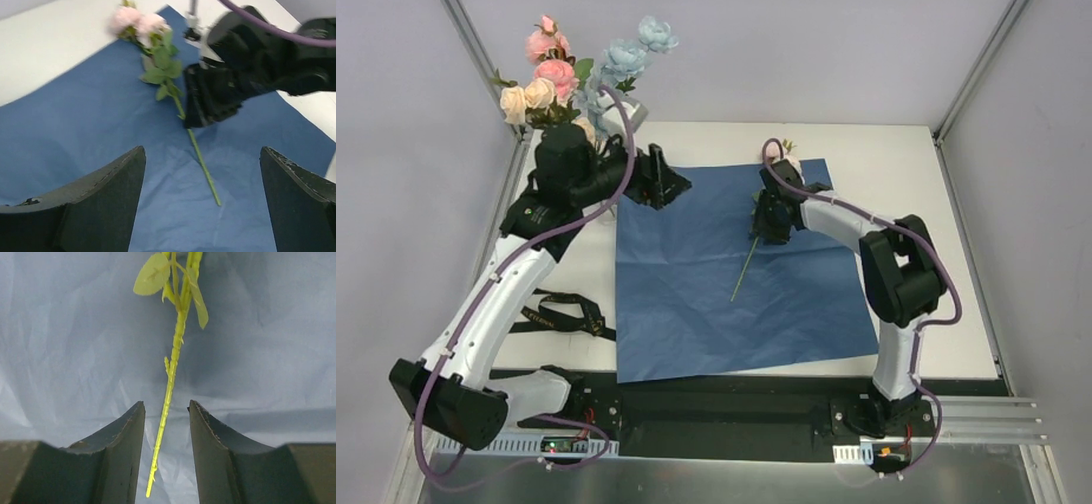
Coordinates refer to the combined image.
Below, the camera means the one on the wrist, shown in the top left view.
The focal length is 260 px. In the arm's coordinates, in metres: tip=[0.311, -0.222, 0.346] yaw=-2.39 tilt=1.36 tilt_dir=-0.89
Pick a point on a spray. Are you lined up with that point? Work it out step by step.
Spray: at (165, 71)
Spot straight below the gripper: (146, 218)
Offset right in the picture ≈ 0.006 m
Offset up in the picture ≈ 0.272 m
Picture right, in the arm's axes = (cos(yaw), sin(yaw)) = (cos(-2.39), sin(-2.39)) = (-0.731, -0.683)
Picture up, in the arm's axes = (-sin(yaw), cos(yaw)) = (0.683, -0.731)
Move = offset right × picture right + offset up × picture up = 0.006 × (-0.731, -0.683) + 0.272 × (0.683, -0.731) = (0.181, -0.203) m
Target = tip + move = (0.311, -0.222) + (0.181, -0.203) = (0.492, -0.425) m
Distance to move = √(0.181² + (-0.203)²) = 0.272 m
Lined up (within 0.02 m)? 0.272 ≥ 0.02, so no
